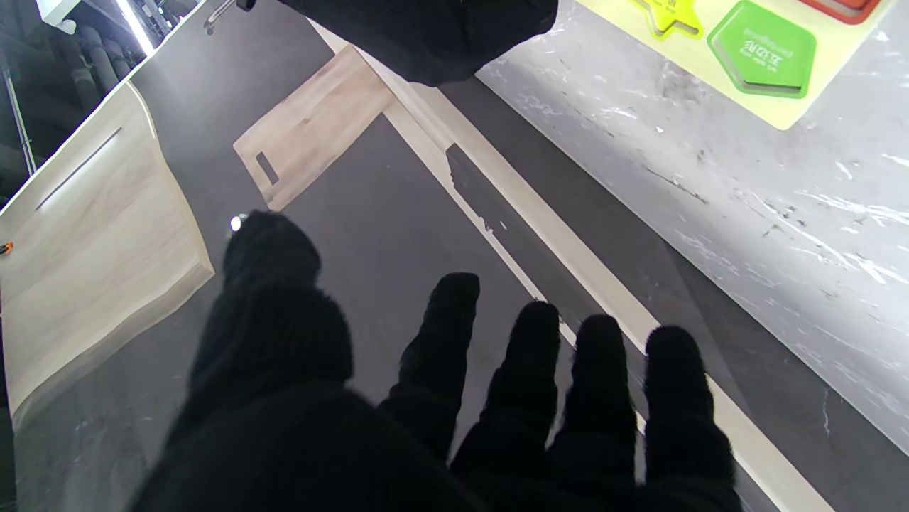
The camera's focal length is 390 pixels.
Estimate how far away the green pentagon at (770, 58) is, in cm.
16.6
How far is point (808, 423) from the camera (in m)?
0.384
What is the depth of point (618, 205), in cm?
50.1
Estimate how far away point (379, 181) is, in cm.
64.3
